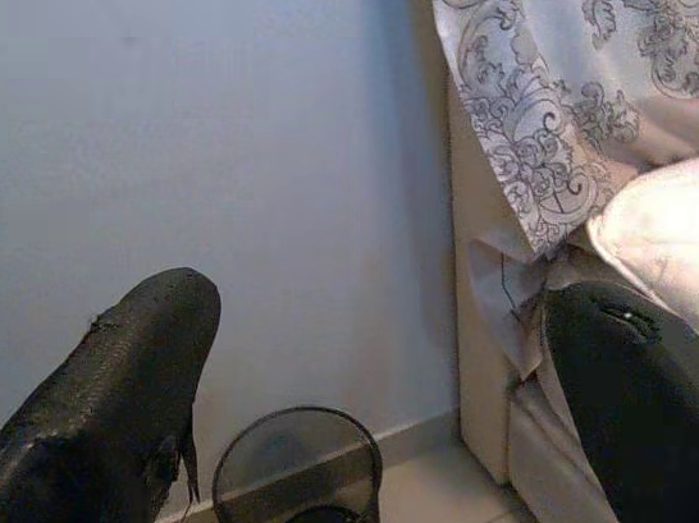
Comparing point (588, 330) with point (387, 223), the object at greater depth is point (387, 223).
The camera sees point (126, 7) at a depth of 58.6 centimeters.
Point (516, 129) has a depth from the camera of 57.9 centimeters.
In this image, the depth of point (554, 339) is roughly 10.0 centimeters.
Measured point to point, point (516, 129) and point (588, 330) are 53.5 centimeters apart.
From the viewpoint of this photo, point (45, 440) is 5.7 centimeters away.
